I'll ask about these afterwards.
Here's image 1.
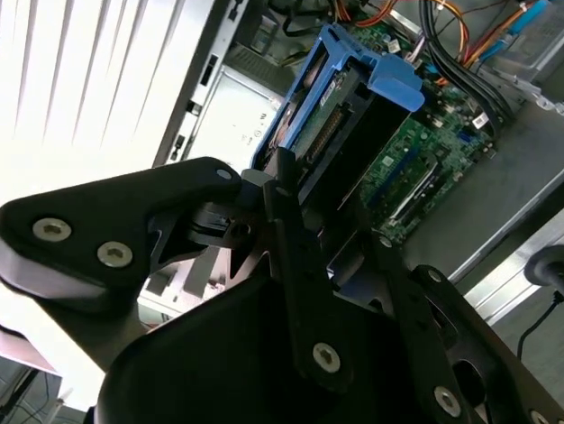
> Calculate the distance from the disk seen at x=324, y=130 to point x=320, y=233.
Approximately 4.0 centimeters.
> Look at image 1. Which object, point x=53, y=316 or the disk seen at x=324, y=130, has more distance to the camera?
The disk seen at x=324, y=130.
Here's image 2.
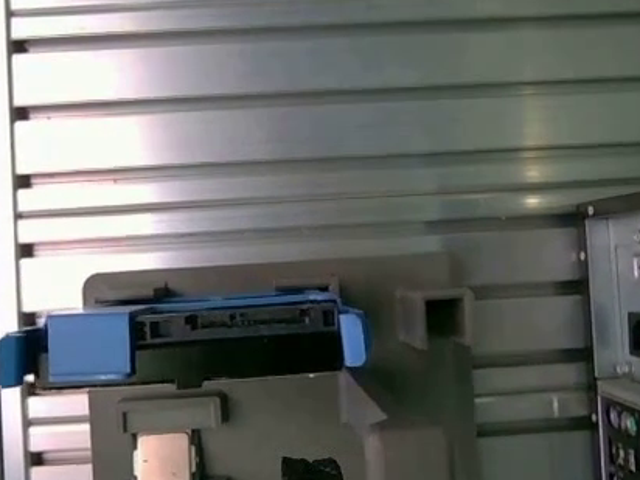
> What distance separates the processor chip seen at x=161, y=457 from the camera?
Approximately 32.8 centimeters.
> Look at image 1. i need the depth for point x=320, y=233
Approximately 14.3 centimeters.
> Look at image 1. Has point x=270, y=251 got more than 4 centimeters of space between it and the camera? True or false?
True.
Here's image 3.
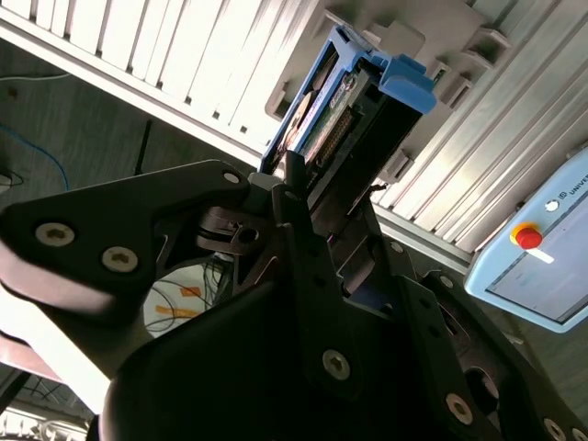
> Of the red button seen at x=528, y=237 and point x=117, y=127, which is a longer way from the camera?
Point x=117, y=127.
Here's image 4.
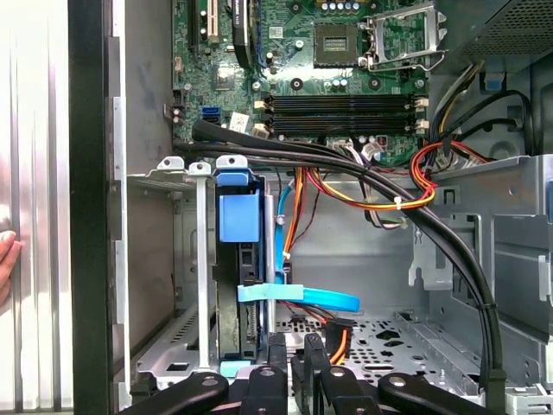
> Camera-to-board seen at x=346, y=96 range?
Approximately 32.3 centimeters.
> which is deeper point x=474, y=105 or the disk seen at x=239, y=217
Point x=474, y=105.
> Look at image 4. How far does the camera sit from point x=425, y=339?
Approximately 26.1 centimeters.
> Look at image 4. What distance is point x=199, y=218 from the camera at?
Approximately 19.4 centimeters.
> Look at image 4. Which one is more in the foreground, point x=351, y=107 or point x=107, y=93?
Point x=107, y=93.
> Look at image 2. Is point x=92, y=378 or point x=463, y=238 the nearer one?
Point x=92, y=378.
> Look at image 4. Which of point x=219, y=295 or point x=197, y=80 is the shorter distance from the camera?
Point x=219, y=295.
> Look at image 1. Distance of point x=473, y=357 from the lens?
Approximately 9.6 centimeters.
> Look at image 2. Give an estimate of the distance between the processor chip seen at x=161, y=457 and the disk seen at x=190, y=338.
Approximately 16.4 centimeters.
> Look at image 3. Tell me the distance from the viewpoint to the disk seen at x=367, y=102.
Approximately 13.1 centimeters.
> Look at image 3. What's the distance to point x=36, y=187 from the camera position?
Approximately 153.3 centimeters.
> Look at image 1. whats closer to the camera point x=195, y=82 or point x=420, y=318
Point x=420, y=318.
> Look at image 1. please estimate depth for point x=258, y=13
Approximately 28.0 centimeters.
